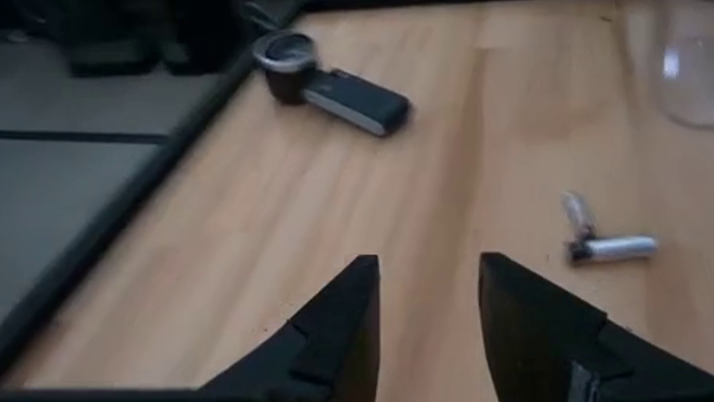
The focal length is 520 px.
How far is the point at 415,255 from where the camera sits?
349 millimetres

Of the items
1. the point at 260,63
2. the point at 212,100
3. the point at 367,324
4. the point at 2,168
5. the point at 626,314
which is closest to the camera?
the point at 367,324

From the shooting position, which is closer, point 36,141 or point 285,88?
point 285,88

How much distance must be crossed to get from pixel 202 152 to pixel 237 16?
2.051 meters

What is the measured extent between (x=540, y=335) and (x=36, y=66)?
369.8 cm

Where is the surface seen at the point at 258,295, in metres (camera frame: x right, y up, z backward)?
(-0.066, -0.063, -0.353)

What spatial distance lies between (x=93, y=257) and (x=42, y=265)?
1582 mm

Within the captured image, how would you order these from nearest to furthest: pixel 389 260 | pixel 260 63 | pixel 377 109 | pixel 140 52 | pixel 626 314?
pixel 626 314
pixel 389 260
pixel 377 109
pixel 260 63
pixel 140 52

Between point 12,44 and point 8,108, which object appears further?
point 12,44

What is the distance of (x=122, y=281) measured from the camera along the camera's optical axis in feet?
1.286

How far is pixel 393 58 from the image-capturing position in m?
0.557

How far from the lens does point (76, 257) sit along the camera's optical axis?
0.401 m

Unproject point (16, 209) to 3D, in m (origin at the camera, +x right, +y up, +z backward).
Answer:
(-1.314, -0.030, -2.030)

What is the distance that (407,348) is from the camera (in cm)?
30.0

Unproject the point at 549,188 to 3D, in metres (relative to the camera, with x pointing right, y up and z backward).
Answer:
(0.139, 0.009, -0.368)

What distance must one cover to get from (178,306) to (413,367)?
171 millimetres

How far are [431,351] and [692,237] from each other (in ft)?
0.579

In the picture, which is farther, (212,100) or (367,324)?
(212,100)

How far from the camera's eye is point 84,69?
2.829 metres

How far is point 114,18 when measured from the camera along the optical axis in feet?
8.339

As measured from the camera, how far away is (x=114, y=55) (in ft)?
8.874

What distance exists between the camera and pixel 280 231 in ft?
1.297

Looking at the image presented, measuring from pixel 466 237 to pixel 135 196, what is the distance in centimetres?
28.4
